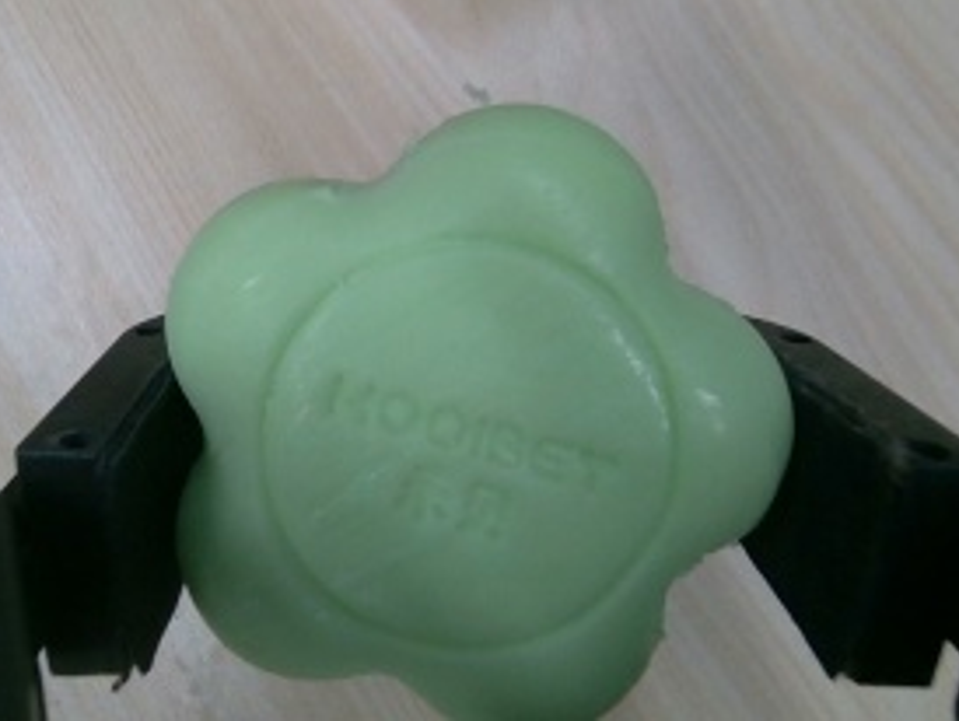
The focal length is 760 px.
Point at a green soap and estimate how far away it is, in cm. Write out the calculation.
Pixel: (495, 411)
Endpoints: (205, 428), (785, 400)
Size in the image = sqrt((785 - 205)^2 + (428 - 400)^2) = 581 px
True size: about 5.7 cm
Depth = focal length * true size / size in the image = 760 * 5.7 / 581 = 7.5 cm
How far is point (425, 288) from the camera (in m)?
0.069
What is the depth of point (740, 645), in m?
0.164
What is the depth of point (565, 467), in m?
0.069
